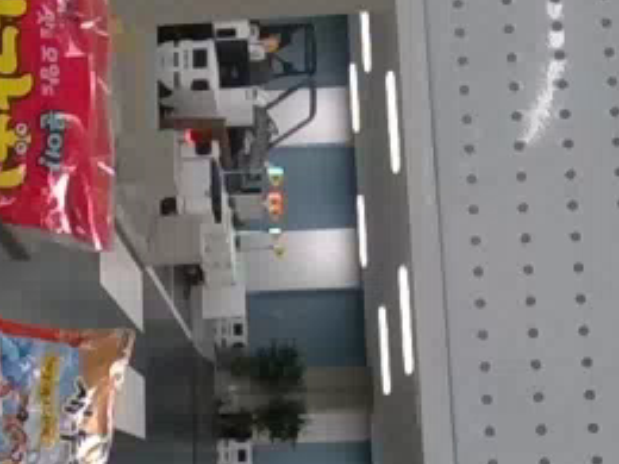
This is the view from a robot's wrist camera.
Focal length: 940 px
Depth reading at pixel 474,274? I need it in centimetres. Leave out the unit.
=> 48.1
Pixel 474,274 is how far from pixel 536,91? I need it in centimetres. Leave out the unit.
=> 10.3
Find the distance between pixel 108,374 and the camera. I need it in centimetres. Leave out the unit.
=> 44.0
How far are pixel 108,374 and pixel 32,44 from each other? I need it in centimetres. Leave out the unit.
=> 16.5
